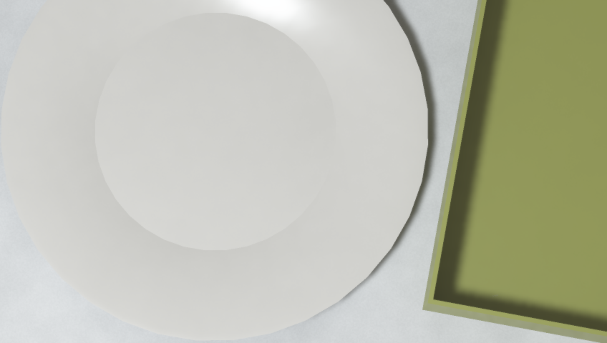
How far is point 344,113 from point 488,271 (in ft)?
0.33

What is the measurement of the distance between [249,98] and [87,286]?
0.12m

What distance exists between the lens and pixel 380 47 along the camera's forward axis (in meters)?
1.01

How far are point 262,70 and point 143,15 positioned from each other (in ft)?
0.20

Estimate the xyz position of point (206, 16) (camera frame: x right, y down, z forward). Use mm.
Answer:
(-46, -74, 1017)

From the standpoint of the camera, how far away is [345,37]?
100.9 centimetres

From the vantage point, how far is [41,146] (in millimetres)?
1000

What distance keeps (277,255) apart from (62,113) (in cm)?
12.1

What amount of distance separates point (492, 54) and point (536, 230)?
0.284 ft

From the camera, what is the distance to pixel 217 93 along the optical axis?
1.01m

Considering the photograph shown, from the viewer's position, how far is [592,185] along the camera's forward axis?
1.01 meters

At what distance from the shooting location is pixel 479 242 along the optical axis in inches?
39.51

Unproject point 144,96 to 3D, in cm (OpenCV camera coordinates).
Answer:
(-7.5, -3.5, 101.1)

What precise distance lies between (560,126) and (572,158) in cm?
1.6

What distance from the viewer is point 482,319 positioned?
3.263 ft

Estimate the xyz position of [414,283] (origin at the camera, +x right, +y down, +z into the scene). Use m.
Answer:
(0.052, 0.053, 1.004)

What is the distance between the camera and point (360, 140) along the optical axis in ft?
3.29

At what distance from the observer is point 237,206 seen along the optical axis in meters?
1.00
